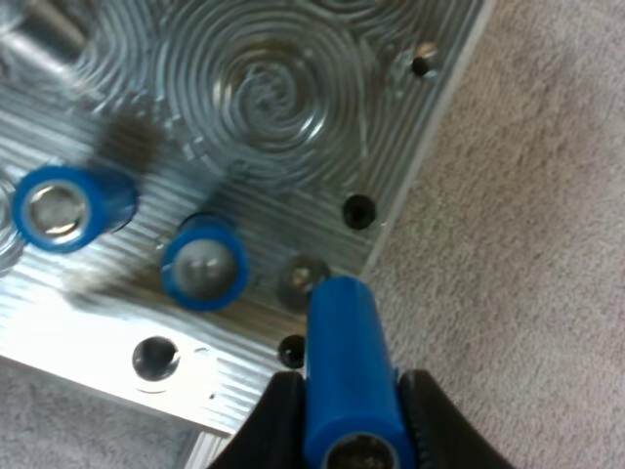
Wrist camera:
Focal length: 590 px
Taking depth into account, the surface at (202, 242) and the surface at (326, 83) are seven centimetres apart.
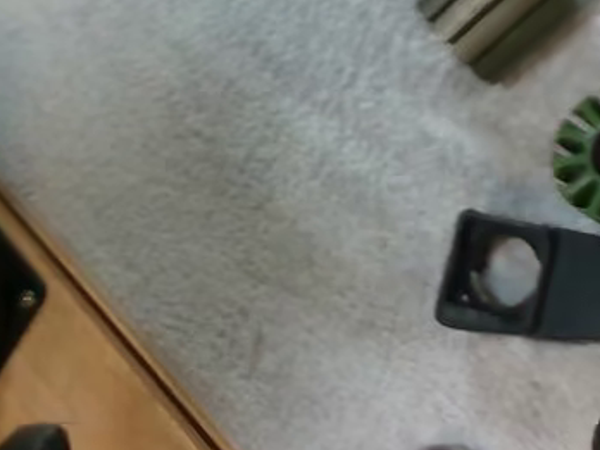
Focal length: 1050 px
Taking depth into account, the surface at (585, 306) and the surface at (507, 437) are five centimetres apart.
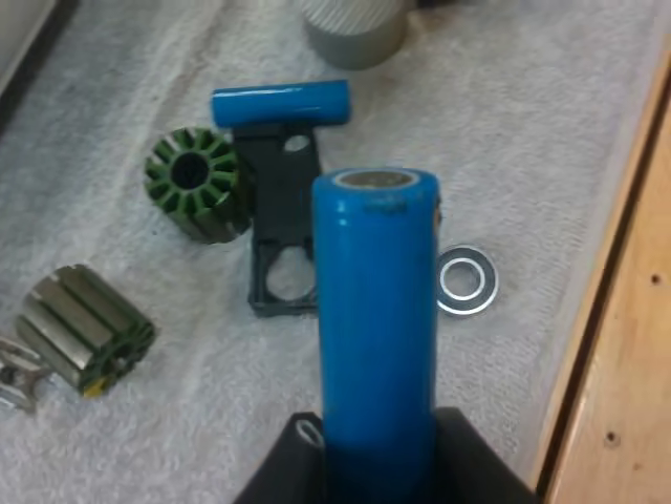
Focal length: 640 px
Taking depth into account, the surface at (42, 33) and the surface at (464, 188) are twenty-three centimetres apart.
